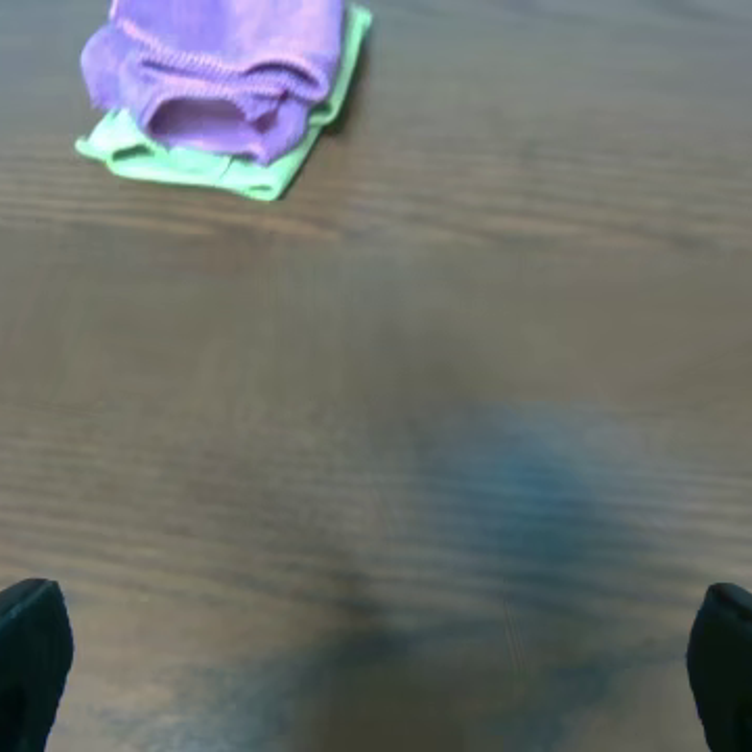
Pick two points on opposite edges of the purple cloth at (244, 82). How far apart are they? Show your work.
True span ~ 13.1 cm
Edge pixels: (86, 82), (331, 82)
Span in the image = 331 - 86 = 245 px
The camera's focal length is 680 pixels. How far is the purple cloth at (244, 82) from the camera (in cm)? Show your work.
Depth = focal length * true span / span in the image = 680 * 13.1 / 245 = 36.4 cm
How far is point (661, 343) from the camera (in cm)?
29.5
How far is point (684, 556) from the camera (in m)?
0.240
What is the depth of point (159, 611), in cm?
23.0
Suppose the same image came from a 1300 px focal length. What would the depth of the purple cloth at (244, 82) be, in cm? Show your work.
Depth = focal length * true span / span in the image = 1300 * 13.1 / 245 = 69.5 cm
